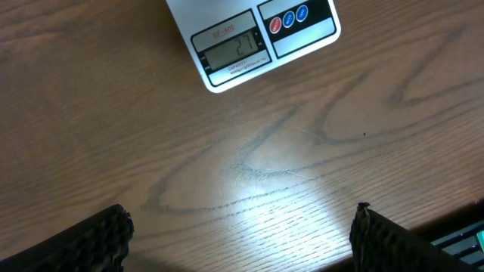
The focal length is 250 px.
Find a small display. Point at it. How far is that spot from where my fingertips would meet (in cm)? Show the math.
Where the fingertips would meet: at (241, 223), depth ≈ 9.5 cm
Small display: at (239, 46), depth ≈ 24.8 cm
Forward = object depth − fingertip depth = 24.8 − 9.5 = 15.3 cm
Right of the fingertips ≈ -0.4 cm
Down from the fingertips ≈ -12.5 cm
Distance = √(forward² + right² + down²) = √(15.3² + (-0.4)² + (-12.5)²) = 19.8 cm
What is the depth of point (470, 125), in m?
0.277
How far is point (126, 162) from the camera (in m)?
0.279
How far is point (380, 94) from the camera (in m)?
0.272
